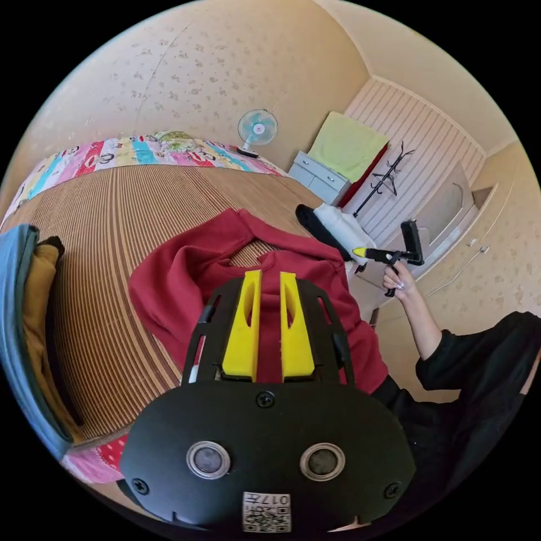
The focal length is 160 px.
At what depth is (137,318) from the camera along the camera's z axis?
20.5cm

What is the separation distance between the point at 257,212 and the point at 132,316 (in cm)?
57.5

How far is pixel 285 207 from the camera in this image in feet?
2.628

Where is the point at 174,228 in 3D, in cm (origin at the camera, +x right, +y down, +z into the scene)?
(-26.3, -12.7, 37.3)

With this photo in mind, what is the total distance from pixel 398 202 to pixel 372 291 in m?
1.523

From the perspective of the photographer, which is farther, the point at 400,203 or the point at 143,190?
the point at 400,203

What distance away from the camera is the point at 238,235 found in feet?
1.383

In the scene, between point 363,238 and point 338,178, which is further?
point 338,178

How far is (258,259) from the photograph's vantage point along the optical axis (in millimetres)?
406

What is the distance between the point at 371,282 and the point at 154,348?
2.861m

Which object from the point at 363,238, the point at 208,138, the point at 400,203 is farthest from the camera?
the point at 400,203

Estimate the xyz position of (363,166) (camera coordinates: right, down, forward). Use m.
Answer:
(1.379, -1.637, 1.816)

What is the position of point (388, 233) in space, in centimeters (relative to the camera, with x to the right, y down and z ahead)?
(193.1, -69.4, 216.4)

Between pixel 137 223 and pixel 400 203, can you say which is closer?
pixel 137 223

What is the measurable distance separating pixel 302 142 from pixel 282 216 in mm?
2390

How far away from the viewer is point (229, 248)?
15.15 inches

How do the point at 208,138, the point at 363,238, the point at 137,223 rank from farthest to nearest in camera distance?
the point at 208,138
the point at 363,238
the point at 137,223

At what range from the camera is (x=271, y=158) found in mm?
2009

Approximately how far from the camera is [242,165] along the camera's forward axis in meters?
1.047

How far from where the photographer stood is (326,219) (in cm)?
71.4

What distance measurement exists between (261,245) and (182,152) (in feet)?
3.445

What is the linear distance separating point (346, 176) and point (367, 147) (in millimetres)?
582

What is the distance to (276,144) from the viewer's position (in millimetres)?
1843
